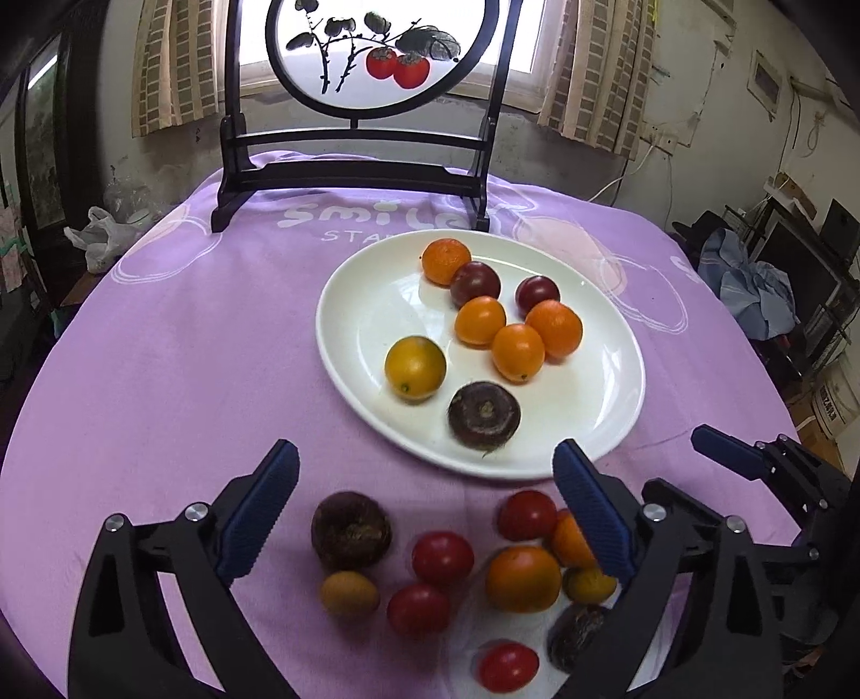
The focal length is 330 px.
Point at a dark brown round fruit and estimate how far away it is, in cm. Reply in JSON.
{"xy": [484, 414], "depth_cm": 18.6}
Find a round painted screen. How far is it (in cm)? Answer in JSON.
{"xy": [355, 178], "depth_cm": 38.9}
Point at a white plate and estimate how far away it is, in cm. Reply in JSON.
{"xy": [371, 301], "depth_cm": 26.7}
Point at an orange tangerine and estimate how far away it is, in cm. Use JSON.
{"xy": [555, 328], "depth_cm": 22.3}
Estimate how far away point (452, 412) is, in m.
0.190
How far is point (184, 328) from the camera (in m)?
0.224
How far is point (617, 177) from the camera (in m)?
0.907
